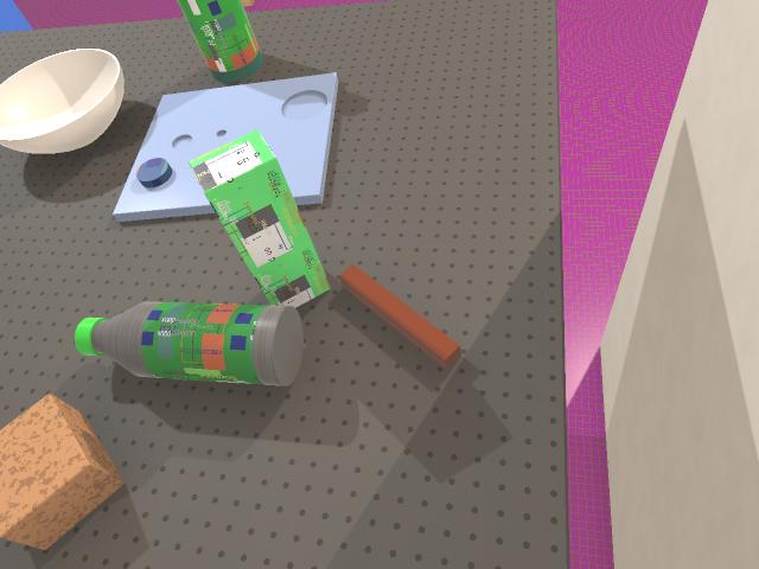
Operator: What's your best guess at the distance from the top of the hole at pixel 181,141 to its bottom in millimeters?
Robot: 4 millimeters.
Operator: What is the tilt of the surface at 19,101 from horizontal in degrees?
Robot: 57°.
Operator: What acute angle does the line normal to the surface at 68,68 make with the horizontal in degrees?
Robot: 26°.
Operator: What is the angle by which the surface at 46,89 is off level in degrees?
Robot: 51°.
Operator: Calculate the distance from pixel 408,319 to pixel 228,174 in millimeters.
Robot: 165 millimeters.
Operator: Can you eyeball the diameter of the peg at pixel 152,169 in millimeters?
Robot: 34 millimeters.
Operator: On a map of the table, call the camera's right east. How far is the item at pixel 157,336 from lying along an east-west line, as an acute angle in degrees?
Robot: 8°.
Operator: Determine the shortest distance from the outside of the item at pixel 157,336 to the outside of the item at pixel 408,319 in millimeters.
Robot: 48 millimeters.
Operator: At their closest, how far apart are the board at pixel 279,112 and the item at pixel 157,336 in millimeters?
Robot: 129 millimeters.
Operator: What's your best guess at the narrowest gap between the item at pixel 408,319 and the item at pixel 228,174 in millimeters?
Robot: 10 millimeters.
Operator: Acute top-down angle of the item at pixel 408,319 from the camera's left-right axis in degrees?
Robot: 46°.
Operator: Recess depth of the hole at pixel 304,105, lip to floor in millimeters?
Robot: 4 millimeters.
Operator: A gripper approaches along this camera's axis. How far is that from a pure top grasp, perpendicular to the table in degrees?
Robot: 37°.
